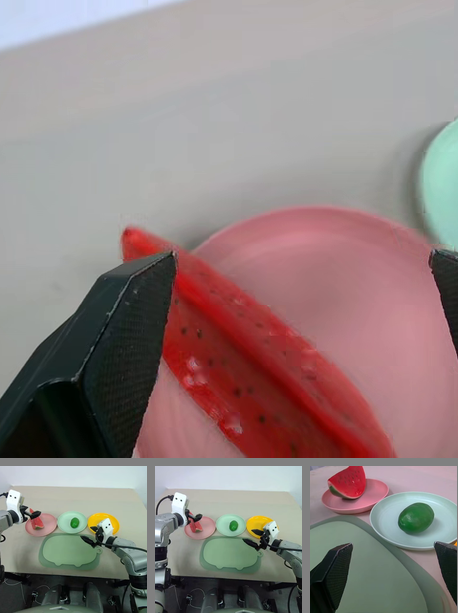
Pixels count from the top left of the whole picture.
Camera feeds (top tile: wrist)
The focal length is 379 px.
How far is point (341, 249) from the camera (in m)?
0.249
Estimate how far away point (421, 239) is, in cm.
24.0
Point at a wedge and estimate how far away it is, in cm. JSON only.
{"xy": [250, 353], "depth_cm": 17.9}
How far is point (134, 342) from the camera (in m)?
0.073
